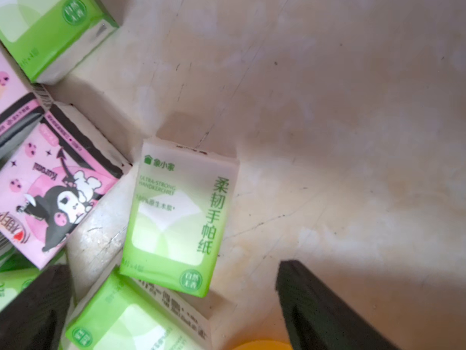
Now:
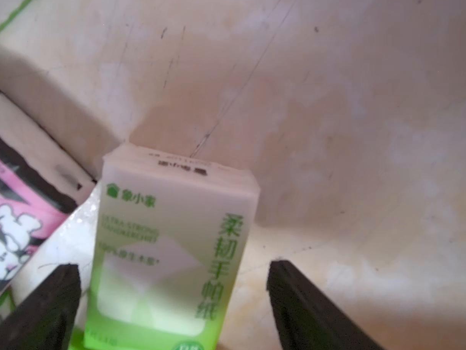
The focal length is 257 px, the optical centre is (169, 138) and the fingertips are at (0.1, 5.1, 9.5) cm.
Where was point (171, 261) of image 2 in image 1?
[182, 208]
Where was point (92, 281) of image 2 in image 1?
[129, 224]
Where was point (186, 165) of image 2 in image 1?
[193, 149]
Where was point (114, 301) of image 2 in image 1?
[143, 237]
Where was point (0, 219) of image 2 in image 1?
[76, 180]
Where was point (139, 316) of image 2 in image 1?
[159, 249]
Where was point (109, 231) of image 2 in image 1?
[144, 187]
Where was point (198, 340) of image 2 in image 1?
[198, 269]
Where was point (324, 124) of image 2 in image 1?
[286, 124]
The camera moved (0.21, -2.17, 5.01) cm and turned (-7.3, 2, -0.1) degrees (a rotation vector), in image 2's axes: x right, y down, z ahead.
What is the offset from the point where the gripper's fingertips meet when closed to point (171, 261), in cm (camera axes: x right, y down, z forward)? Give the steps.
Match in image 1: (182, 208)
Lens distortion: small
With the camera's turn undone = (182, 208) rotated by (7.3, -2, 0.1) degrees = (173, 174)
Parallax in y = 174 - 261 = -87 px
Pixels from centre = 174 - 138 = 36 px
Depth = (focal length · move down - pixels from centre · move ahead) / parallax = (257 · (-2.17) - 36 · 5.01) / (-87) = (-557.69 - 180.36) / (-87) = -738.05 / (-87) = 8.5 cm
Right of the camera ≈ 0.1 cm
Down from the camera ≈ 3.8 cm
Offset = (right, down, depth) - fingertips = (0.1, 3.8, 8.5) - (0.1, 5.1, 9.5) = (0.0, -1.3, -1.0) cm
If I closed now, would that point be between the fingertips? maybe
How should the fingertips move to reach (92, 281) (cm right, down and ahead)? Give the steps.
Match in image 1: (129, 224)
Lens distortion: small
With the camera's turn undone = (129, 224) rotated by (7.3, -2, 0.1) degrees = (121, 189)
Parallax in y = 189 - 281 = -92 px
Pixels from centre = 189 - 138 = 51 px
Depth = (focal length · move down - pixels from centre · move ahead) / parallax = (257 · (-2.17) - 51 · 5.01) / (-92) = (-557.69 - 255.51) / (-92) = -813.2 / (-92) = 8.8 cm
Right of the camera ≈ -2.7 cm
Down from the camera ≈ 4.6 cm
Offset = (right, down, depth) - fingertips = (-2.7, 4.6, 8.8) - (0.1, 5.1, 9.5) = (-2.8, -0.5, -0.7) cm
If I closed now, would that point be between the fingertips? maybe
